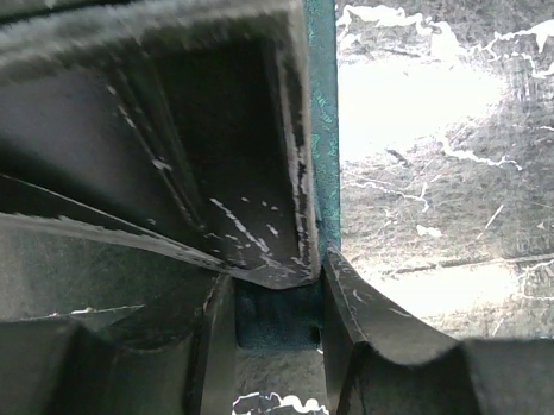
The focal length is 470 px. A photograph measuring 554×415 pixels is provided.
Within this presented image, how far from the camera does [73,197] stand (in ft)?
0.255

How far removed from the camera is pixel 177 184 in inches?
3.04

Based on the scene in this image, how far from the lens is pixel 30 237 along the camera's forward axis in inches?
5.98

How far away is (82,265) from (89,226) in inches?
3.02

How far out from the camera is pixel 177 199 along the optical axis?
0.081 metres

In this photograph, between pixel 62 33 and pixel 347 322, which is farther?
pixel 347 322

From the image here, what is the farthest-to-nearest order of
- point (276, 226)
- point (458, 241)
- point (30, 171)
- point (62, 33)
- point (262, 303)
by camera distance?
point (458, 241) > point (262, 303) > point (276, 226) > point (30, 171) > point (62, 33)

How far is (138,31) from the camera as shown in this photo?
50mm

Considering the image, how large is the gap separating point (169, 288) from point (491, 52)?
135 mm

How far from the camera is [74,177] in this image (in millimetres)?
73

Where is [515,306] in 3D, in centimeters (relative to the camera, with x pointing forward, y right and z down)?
(16.4, 8.6, 3.5)

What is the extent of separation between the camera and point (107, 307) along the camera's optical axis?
0.512 ft

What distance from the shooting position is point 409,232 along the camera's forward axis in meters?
0.159

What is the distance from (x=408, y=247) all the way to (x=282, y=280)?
63 millimetres

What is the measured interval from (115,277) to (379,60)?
4.46 inches

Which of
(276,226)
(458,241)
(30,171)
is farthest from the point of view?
(458,241)

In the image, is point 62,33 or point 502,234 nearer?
point 62,33

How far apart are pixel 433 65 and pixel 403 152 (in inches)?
1.21

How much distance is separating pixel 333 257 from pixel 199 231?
5.4 cm

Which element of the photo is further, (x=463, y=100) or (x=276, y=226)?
(x=463, y=100)

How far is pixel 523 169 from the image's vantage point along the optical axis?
0.520ft

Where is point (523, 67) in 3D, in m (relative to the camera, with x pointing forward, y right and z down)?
(0.154, 0.085, -0.048)

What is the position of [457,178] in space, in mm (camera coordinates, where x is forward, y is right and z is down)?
(158, 62, -10)
